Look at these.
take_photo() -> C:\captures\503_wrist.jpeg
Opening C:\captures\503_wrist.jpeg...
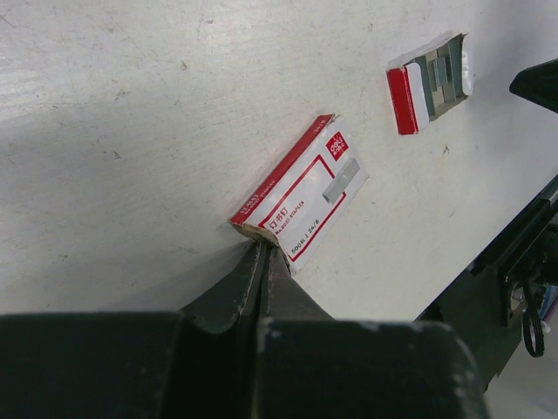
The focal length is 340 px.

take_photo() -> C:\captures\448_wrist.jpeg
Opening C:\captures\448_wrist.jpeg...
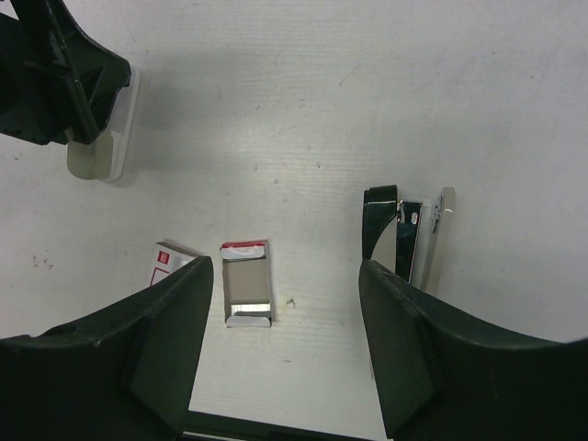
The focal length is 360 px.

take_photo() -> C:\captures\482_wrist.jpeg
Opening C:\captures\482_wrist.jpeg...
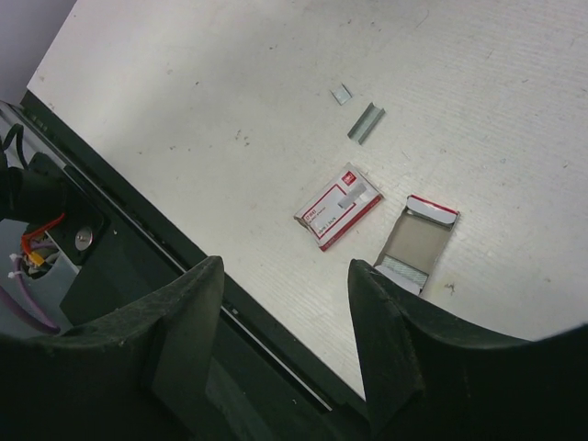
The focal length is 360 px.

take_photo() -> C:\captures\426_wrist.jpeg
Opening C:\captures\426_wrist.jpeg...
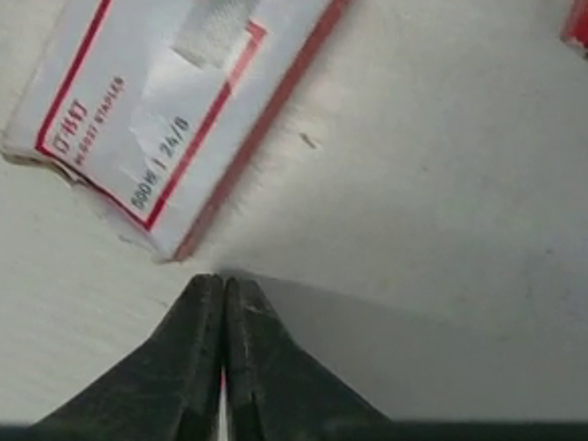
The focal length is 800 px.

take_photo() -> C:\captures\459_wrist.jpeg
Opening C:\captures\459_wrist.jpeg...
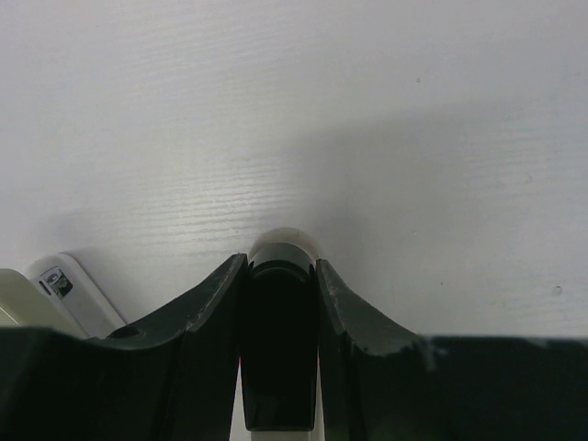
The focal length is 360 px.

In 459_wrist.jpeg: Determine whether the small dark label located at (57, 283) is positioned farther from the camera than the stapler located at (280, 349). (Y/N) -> Y
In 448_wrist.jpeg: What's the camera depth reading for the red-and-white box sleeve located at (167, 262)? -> Around 30.6 centimetres.
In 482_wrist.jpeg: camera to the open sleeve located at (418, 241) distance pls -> I'd say 27.7 centimetres.
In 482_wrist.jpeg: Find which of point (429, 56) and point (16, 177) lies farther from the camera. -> Point (16, 177) is further away.
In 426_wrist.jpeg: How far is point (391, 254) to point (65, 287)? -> My estimate is 6.7 centimetres.
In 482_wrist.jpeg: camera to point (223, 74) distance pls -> The camera is 40.0 centimetres from point (223, 74).
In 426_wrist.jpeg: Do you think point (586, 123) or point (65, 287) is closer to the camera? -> Point (586, 123) is closer to the camera.
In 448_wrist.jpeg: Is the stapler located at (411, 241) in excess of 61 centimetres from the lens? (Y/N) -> N
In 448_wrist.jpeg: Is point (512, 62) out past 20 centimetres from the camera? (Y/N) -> Y
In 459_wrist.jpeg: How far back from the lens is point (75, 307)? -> Point (75, 307) sits about 16.5 centimetres away.
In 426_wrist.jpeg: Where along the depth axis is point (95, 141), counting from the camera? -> Point (95, 141) sits about 13.5 centimetres away.
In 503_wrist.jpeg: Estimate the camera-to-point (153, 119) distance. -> About 11.7 centimetres from the camera.
